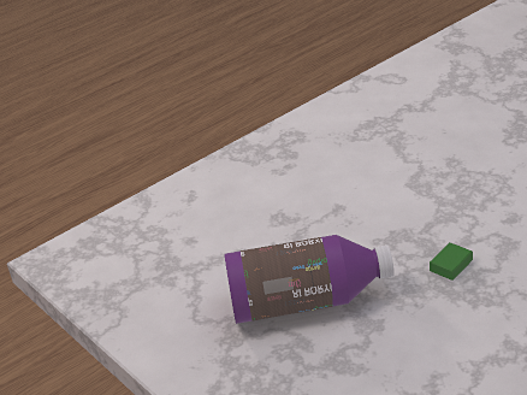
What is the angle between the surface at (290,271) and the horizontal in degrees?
39
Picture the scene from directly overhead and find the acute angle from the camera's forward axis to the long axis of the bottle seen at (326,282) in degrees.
88
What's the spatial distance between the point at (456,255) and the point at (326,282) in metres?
0.144
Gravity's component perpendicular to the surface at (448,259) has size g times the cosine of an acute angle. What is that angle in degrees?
0
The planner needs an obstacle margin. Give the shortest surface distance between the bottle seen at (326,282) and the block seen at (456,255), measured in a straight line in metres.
0.041
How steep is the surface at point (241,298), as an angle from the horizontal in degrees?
68
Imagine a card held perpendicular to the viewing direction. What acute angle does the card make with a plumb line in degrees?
36
